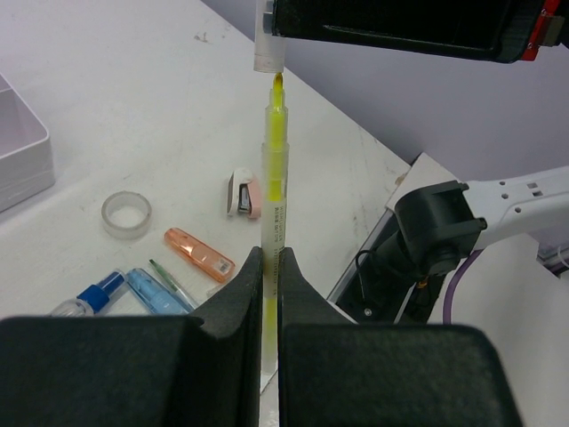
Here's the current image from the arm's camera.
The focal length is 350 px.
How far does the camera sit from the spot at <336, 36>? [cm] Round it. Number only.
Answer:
11
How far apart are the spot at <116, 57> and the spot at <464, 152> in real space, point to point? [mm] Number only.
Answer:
601
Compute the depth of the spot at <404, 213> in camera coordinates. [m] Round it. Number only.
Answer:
0.38
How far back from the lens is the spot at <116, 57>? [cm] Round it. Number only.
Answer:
51
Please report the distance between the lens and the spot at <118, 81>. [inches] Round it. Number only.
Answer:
19
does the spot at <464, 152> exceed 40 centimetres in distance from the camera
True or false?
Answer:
True
